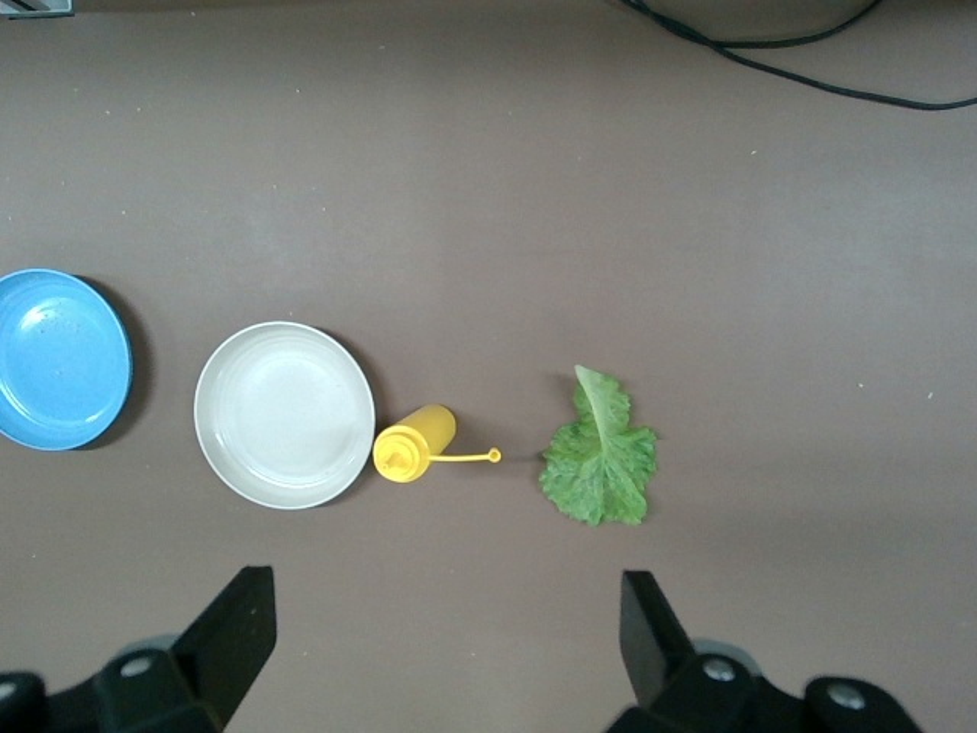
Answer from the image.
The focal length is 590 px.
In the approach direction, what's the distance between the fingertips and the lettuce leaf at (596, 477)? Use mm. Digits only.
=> 420
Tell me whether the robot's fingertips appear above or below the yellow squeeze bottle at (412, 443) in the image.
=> below
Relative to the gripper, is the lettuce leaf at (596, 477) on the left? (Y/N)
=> N
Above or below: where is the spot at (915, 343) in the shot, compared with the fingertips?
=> above
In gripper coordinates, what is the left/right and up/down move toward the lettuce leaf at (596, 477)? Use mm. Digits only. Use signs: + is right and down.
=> (119, 98)
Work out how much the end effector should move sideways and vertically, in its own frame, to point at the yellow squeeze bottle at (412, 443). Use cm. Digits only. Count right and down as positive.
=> (-5.0, 3.6)
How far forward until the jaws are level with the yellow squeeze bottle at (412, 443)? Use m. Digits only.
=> 0.308
